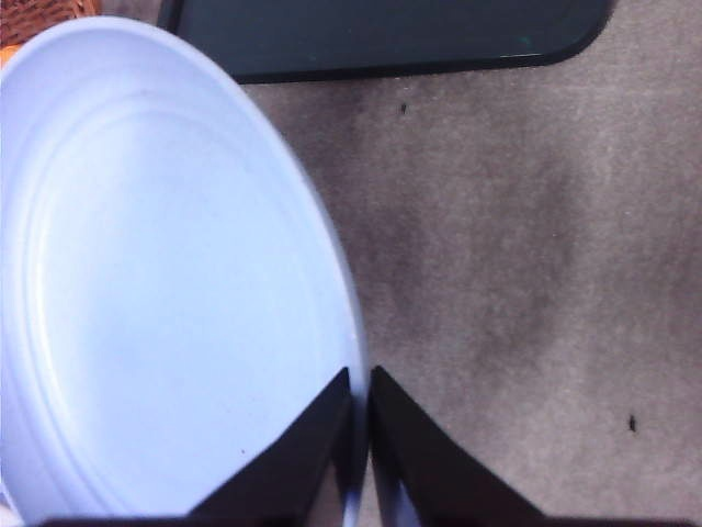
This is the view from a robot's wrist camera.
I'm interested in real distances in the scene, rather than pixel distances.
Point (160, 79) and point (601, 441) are 7.5 inches apart.
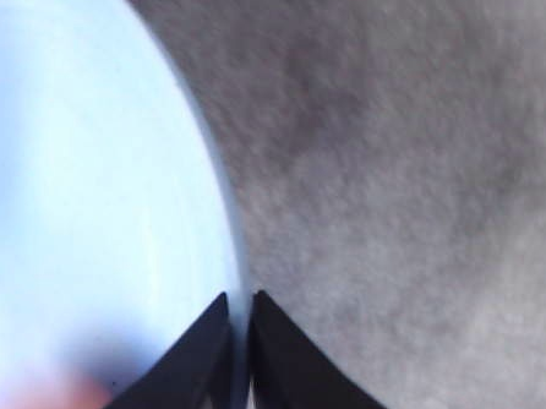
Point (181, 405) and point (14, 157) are 4.6 inches apart.
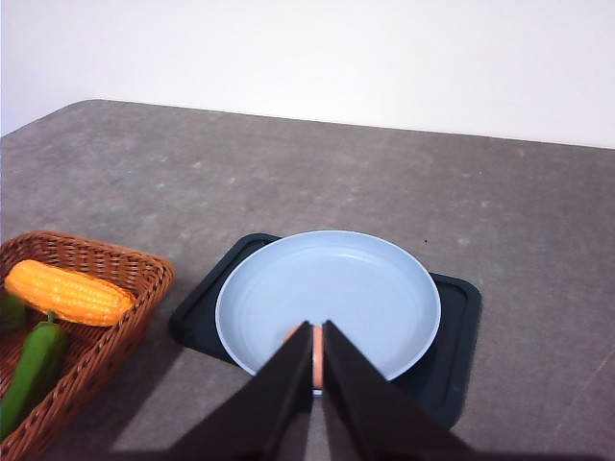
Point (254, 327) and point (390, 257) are 6.0 inches apart.
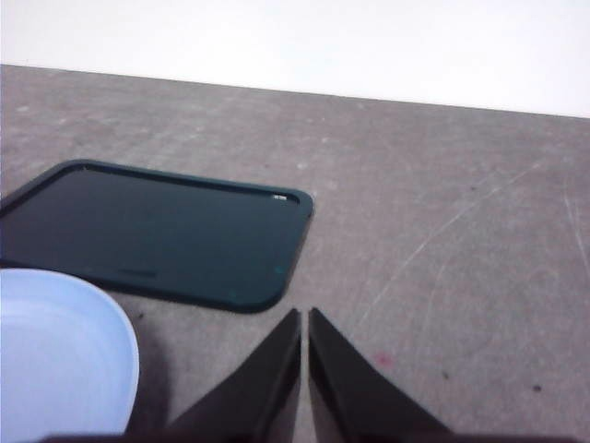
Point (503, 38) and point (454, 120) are 5.5 inches apart.
